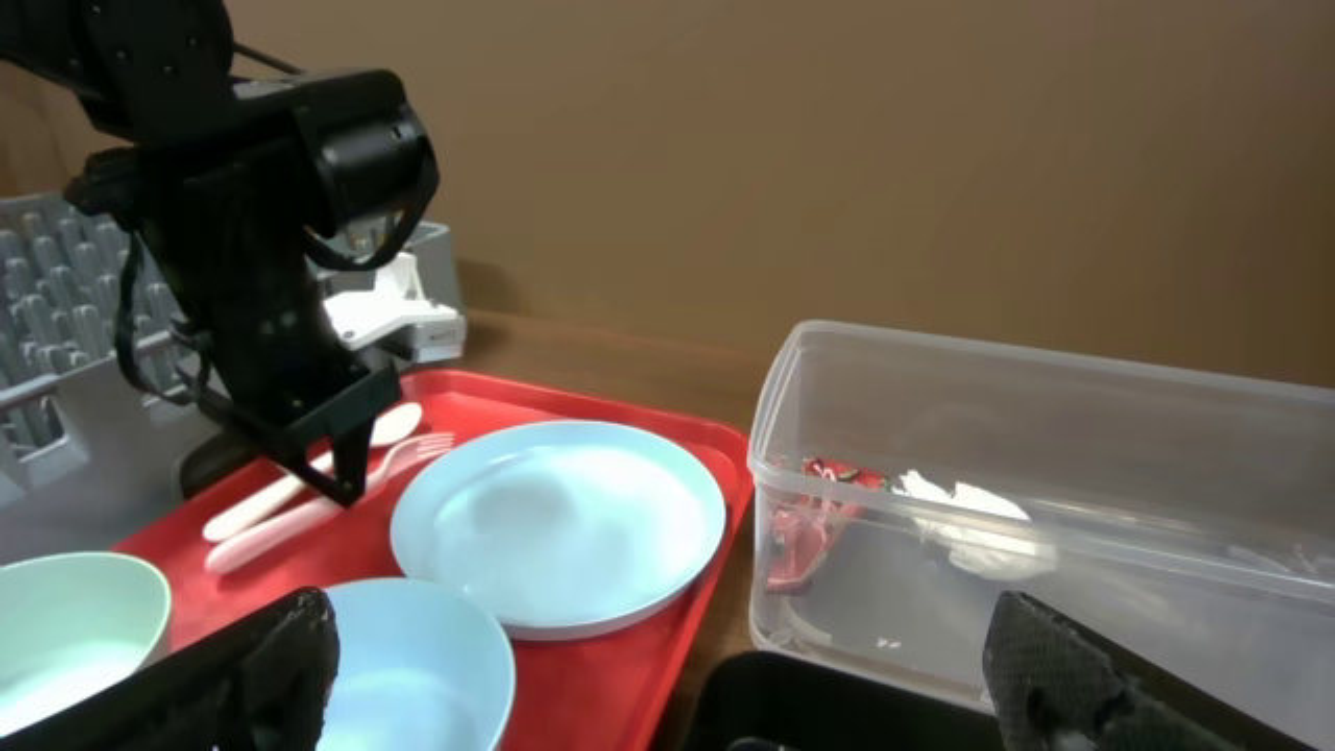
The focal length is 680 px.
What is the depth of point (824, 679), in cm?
25.8
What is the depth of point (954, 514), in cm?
25.3
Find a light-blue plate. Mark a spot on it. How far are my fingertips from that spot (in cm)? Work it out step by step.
Where the fingertips would meet: at (659, 622), depth ≈ 9.5 cm
Light-blue plate: at (564, 520), depth ≈ 39.7 cm
Forward = object depth - fingertip depth = 39.7 - 9.5 = 30.2 cm
Right of the fingertips ≈ -5.7 cm
Down from the fingertips ≈ 5.1 cm
Distance = √(forward² + right² + down²) = √(30.2² + (-5.7)² + 5.1²) = 31.2 cm
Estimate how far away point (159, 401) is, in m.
0.385
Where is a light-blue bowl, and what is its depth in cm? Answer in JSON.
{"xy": [424, 685], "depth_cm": 28.4}
